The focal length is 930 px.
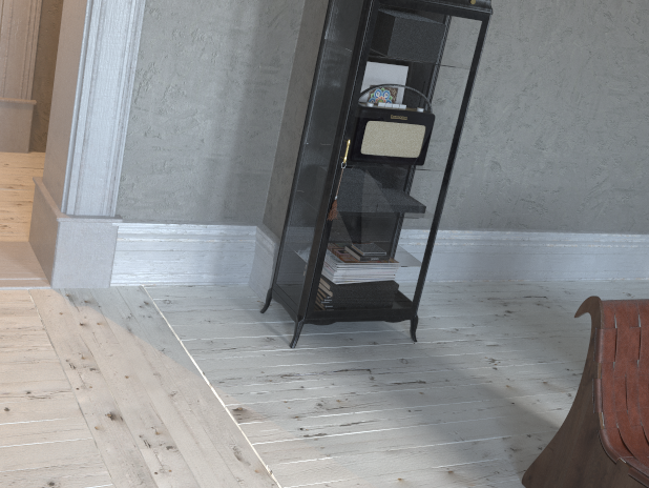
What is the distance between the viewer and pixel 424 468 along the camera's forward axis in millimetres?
3085

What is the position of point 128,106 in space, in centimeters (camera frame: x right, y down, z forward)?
(-77, -54, 365)

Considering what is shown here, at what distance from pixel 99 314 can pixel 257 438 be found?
954mm

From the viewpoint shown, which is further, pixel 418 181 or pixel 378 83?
pixel 418 181

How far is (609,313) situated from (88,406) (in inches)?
65.6

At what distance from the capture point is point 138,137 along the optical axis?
147 inches

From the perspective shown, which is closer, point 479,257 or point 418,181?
point 418,181

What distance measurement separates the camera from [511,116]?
4578mm

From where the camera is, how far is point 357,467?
3.01 metres

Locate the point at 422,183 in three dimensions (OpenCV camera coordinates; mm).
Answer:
(392, -242, 3701)

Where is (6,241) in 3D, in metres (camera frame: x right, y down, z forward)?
(-1.39, -0.01, 4.11)

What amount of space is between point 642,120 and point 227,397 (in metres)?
2.96

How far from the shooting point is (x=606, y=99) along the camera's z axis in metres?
4.83

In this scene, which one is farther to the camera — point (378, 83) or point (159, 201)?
point (159, 201)

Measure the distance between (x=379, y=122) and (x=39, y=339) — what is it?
1.47 metres

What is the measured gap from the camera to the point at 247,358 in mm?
3562

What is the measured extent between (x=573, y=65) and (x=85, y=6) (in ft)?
8.04

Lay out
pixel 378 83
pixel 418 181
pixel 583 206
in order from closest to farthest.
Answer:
pixel 378 83 → pixel 418 181 → pixel 583 206

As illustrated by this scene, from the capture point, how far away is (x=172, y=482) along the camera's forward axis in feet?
9.03

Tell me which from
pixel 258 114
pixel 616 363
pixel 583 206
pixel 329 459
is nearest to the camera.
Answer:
pixel 616 363

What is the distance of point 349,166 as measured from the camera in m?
3.51

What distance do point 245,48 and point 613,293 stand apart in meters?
2.57

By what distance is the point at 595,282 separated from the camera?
207 inches
